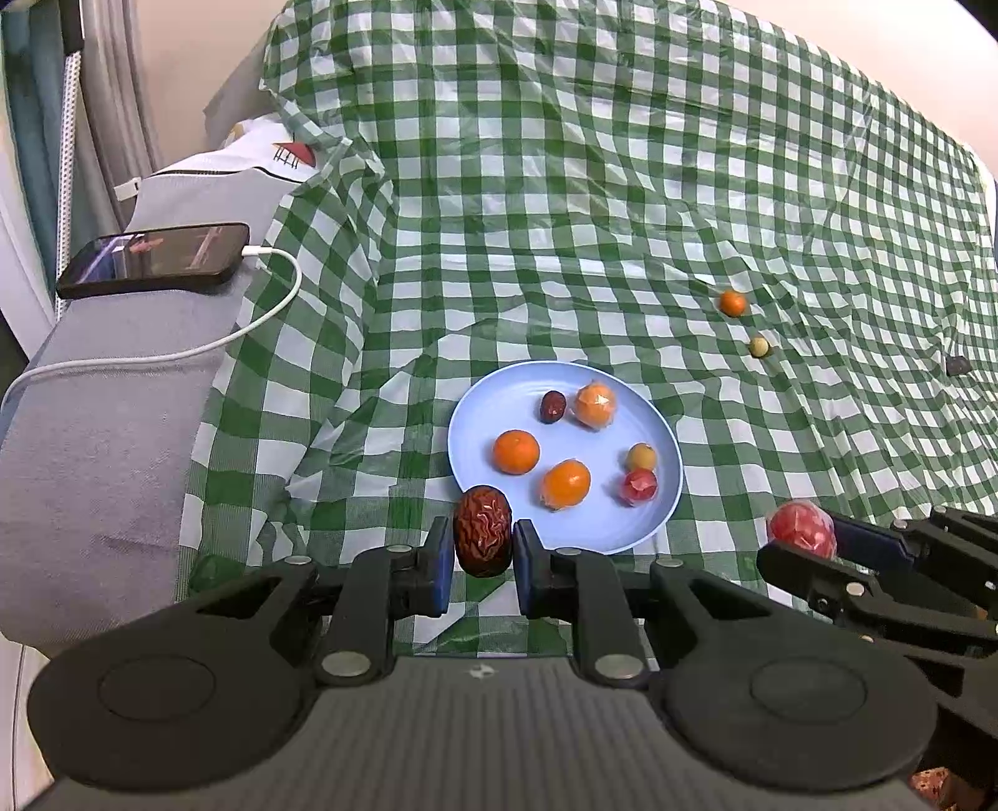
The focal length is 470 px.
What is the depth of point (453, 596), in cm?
29.9
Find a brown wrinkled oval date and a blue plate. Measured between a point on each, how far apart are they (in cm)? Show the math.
Brown wrinkled oval date: pixel (483, 516), depth ≈ 14.1 cm
Blue plate: pixel (504, 401), depth ≈ 42.0 cm
Offset in the image plane ≈ 4.8 cm
Depth offset = 42.0 - 14.1 = 27.9 cm
Total distance = √(offset in the image plane² + depth offset²) = √(4.8² + 27.9²) = 28.3 cm
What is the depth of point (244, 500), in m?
0.218
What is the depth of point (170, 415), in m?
0.221
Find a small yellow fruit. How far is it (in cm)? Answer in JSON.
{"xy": [642, 454], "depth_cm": 37.5}
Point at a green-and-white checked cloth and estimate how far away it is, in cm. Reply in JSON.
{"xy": [538, 178], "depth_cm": 59.9}
